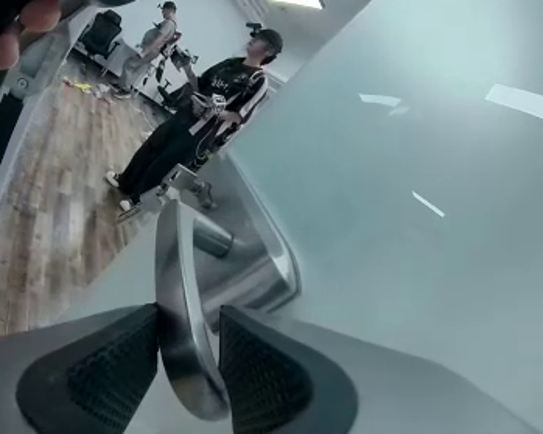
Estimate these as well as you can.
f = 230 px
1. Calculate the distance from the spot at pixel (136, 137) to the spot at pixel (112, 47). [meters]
The distance separating the spot at pixel (136, 137) and the spot at pixel (112, 47) is roughly 1.634 meters.
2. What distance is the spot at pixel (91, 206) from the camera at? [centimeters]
From the lens, the spot at pixel (91, 206) is about 109.2 centimeters away.
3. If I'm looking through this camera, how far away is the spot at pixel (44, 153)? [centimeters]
The range from the camera to the spot at pixel (44, 153) is 93.5 centimeters.
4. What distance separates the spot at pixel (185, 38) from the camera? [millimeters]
The spot at pixel (185, 38) sits 2883 millimeters from the camera.
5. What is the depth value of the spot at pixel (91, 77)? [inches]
In this image, the depth of the spot at pixel (91, 77) is roughly 81.3 inches.
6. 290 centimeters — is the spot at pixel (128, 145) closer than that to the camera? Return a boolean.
True
